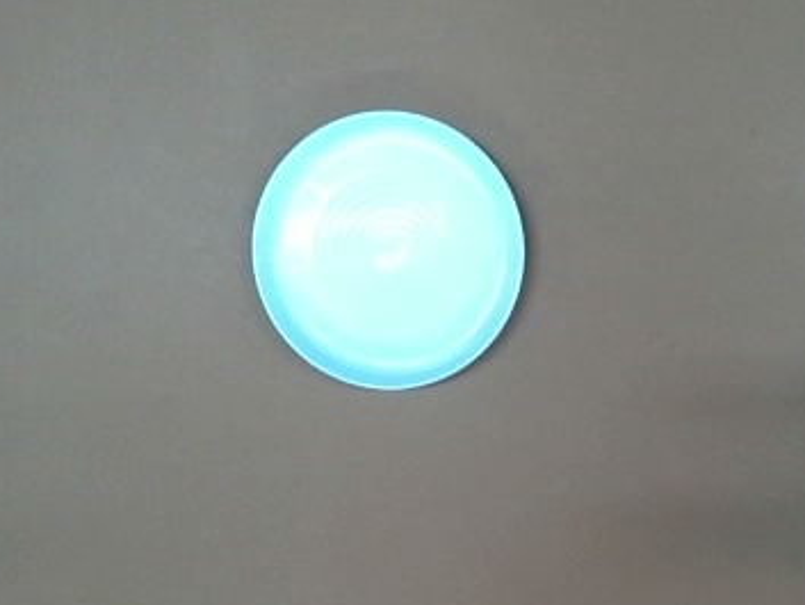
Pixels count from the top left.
[request] How wide should I open the fingers to get around the blue plate at (388, 249)?
[reply] 18.7 centimeters
[request] Estimate how far from the lens the blue plate at (388, 249) is.
[reply] 60.8 centimeters
